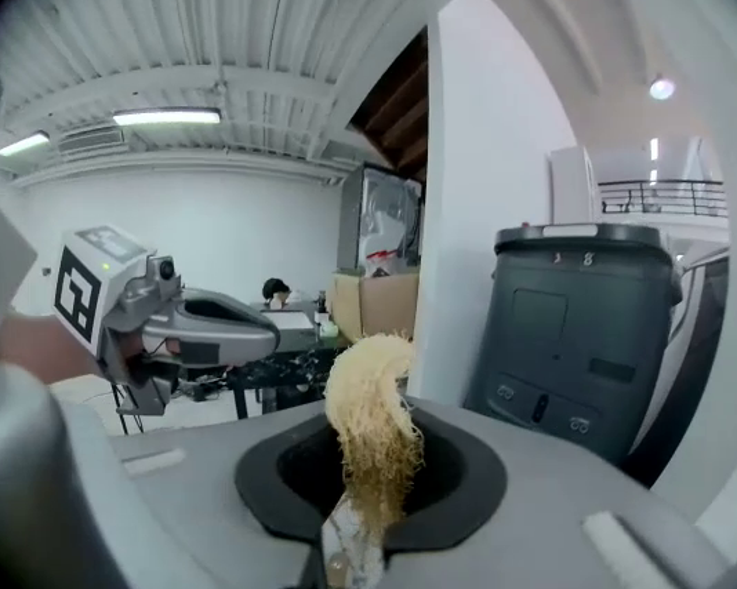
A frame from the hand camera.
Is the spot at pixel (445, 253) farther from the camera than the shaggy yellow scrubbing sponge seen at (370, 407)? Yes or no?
yes
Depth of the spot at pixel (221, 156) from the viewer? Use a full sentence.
The camera is separated from the spot at pixel (221, 156) by 2205 millimeters.
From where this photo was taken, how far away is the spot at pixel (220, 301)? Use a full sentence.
Relative to the camera, the spot at pixel (220, 301) sits at a depth of 187 millimeters.
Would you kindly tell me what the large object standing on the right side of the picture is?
It is a large dark grey plastic bin.
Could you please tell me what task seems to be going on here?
Handling a shaggy, bristly item
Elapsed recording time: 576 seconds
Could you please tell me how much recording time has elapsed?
576 seconds
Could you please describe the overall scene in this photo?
The view shows a white-walled indoor workspace with a ribbed ceiling and bright lights. A shaggy, pale yellow bristly item is at the front, and another gripper device with black-and-white square markers is on the left. Behind them are a cluttered table, a cardboard box, a person with dark hair and a large dark bin.
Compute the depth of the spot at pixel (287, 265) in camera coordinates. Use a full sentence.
The camera depth at the spot at pixel (287, 265) is 3125 millimeters.
